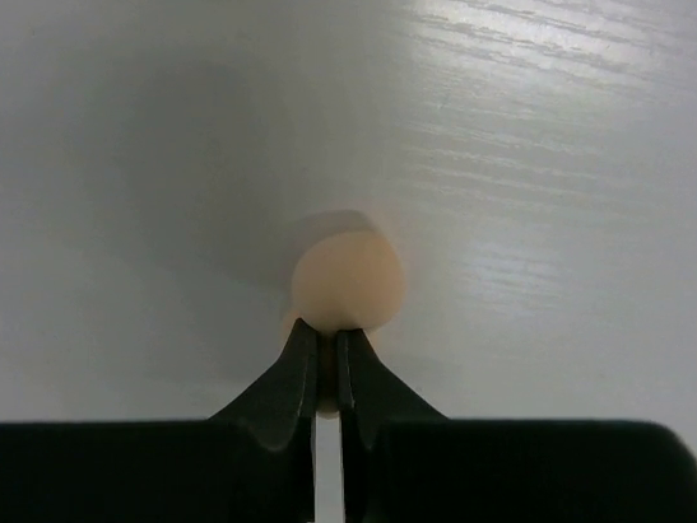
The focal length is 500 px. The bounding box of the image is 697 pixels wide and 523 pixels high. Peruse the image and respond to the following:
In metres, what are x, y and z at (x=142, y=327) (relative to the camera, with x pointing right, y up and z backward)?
(-0.069, -0.022, -0.165)

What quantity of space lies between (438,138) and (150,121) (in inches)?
3.04

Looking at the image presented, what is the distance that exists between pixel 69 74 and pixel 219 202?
0.165ft

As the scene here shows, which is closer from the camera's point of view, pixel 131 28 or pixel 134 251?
pixel 131 28

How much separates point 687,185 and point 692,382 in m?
0.075

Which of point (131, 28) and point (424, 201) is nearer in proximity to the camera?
point (131, 28)

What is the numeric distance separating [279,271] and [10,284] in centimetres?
8.7

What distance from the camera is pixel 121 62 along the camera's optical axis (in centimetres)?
12.5

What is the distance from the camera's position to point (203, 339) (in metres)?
0.167

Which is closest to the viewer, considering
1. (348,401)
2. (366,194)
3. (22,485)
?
(22,485)

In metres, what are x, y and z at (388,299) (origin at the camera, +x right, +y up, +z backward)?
(0.011, -0.011, -0.147)

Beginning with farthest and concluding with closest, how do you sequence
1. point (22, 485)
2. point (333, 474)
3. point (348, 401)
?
point (333, 474) → point (348, 401) → point (22, 485)

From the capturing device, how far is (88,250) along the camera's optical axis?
15.1 centimetres

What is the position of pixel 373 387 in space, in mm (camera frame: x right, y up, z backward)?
(5, -23, -91)

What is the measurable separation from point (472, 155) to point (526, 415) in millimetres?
100

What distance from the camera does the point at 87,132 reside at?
0.439 ft

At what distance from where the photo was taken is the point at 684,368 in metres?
0.171

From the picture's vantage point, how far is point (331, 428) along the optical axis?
0.105 m

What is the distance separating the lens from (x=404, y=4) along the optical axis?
119 mm

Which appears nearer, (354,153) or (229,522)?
(229,522)

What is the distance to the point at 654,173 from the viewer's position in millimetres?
139

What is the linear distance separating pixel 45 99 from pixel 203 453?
0.436ft

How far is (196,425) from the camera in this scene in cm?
3.4
